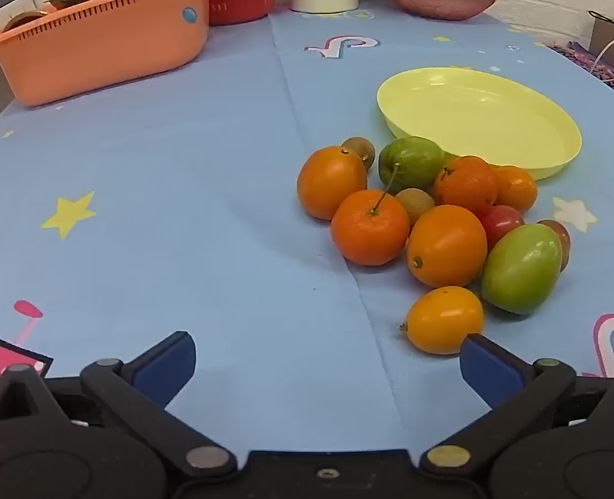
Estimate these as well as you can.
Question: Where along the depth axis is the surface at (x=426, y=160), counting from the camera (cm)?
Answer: 23 centimetres.

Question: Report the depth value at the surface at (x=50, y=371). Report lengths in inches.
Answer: 7 inches.

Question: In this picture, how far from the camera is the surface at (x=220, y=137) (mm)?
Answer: 321 millimetres.

